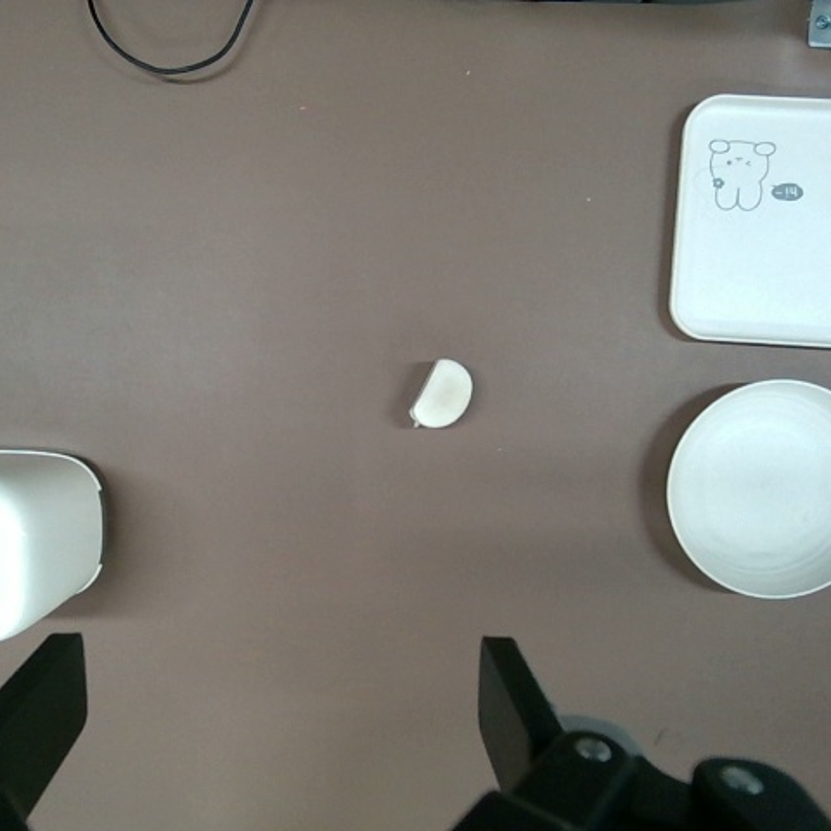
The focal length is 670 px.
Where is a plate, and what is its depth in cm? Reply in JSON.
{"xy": [771, 475], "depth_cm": 62.7}
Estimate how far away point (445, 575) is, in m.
0.64
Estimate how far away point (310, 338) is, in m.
0.63
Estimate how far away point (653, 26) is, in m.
0.61
